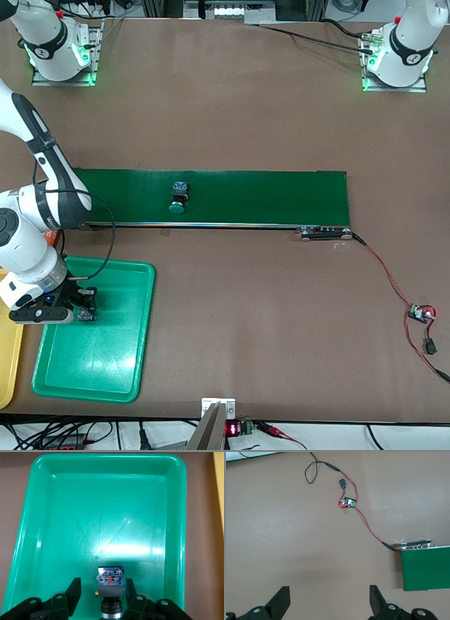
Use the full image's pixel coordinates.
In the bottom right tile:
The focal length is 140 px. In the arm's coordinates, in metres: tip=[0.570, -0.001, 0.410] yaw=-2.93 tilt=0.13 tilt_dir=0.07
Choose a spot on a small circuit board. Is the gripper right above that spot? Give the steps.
Small circuit board: pixel (347, 503)
Going straight down, the gripper lands at: (349, 545)
Offset right in the image ≈ -0.004 m
Offset up in the image ≈ 0.174 m
Image right, in the arm's axes = (cos(yaw), sin(yaw)) = (cos(-2.93), sin(-2.93)) = (-0.978, -0.210)
Image up, in the arm's axes = (-sin(yaw), cos(yaw)) = (0.210, -0.978)
Move = offset right · image right + offset up · image up = -0.004 · (-0.978, -0.210) + 0.174 · (0.210, -0.978) = (0.040, -0.169) m
New position = tip + move = (0.570, -0.001) + (0.040, -0.169) = (0.610, -0.170) m
Length of the move = √(0.040² + (-0.169)²) = 0.174 m
Lined up (within 0.02 m)? 0.174 ≥ 0.02, so no
